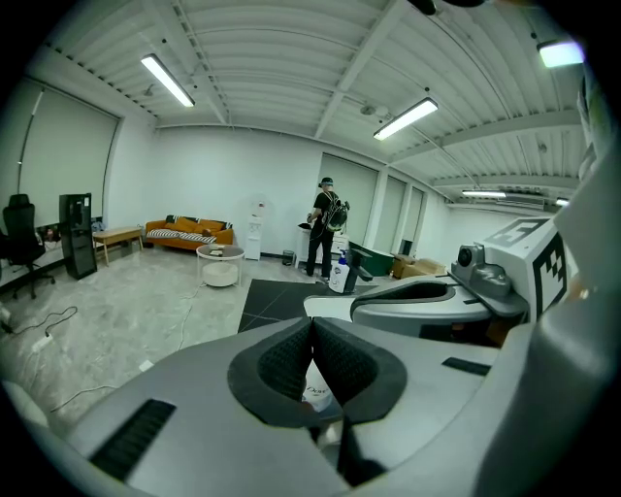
Prompt: In the actual world, the spot at <211, 246> is how far from the spot at <413, 202>?
Options: 0.77 m | 1.47 m | 5.36 m | 2.81 m
Response: 5.36 m

Prompt: In the actual world, the spot at <434, 164> is how far from the spot at <330, 155>?
Options: 1.53 m | 2.65 m | 4.61 m
Response: 2.65 m

Prompt: In the actual world, the spot at <179, 187> is how far from the spot at <188, 148>?
Options: 0.54 m | 0.31 m | 1.61 m | 0.93 m
Response: 0.93 m

Prompt: Looking at this photo, what's the depth of the spot at <179, 187>?
Options: 2.50 m | 1.64 m
Response: 2.50 m

Prompt: Please report the distance between the lens and the spot at <434, 164>.
Options: 2.73 m | 1.59 m
Response: 2.73 m

Prompt: For the spot at <211, 246> and the spot at <321, 239>, whose distance to the camera is larger?
Options: the spot at <211, 246> | the spot at <321, 239>
Response: the spot at <321, 239>

Prompt: At what distance from the camera does the spot at <413, 202> appear?
Options: 4.03 m | 7.40 m
Response: 4.03 m

